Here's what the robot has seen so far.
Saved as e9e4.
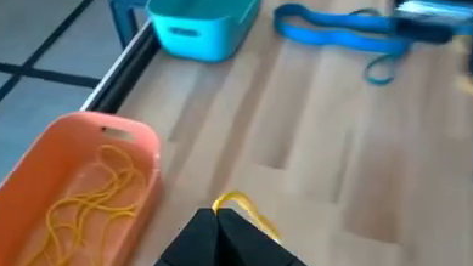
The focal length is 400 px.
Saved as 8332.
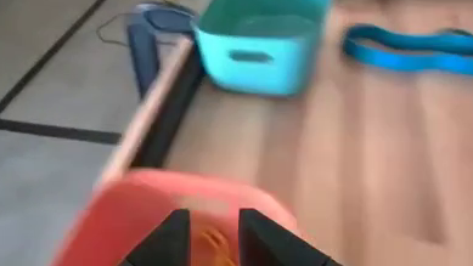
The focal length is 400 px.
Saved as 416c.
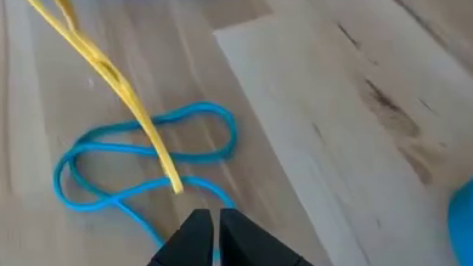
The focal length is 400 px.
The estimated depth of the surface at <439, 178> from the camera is 15.3 centimetres.
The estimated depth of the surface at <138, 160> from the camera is 15.6 centimetres.
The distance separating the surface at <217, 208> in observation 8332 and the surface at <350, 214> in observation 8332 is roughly 9.6 centimetres.
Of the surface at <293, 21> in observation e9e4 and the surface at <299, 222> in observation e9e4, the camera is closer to the surface at <299, 222> in observation e9e4.
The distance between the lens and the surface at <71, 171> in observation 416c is 15.1 centimetres.
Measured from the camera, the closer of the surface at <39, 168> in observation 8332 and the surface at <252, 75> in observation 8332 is the surface at <252, 75> in observation 8332.
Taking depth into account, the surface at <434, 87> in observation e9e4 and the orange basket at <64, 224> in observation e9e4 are 35.6 centimetres apart.
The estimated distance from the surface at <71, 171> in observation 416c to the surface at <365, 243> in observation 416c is 11.3 centimetres.
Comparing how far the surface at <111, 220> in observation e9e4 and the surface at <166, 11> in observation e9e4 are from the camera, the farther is the surface at <166, 11> in observation e9e4.
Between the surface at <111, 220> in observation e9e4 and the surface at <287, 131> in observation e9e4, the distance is 17.6 centimetres.
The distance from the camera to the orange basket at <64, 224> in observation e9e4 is 30.7 centimetres.
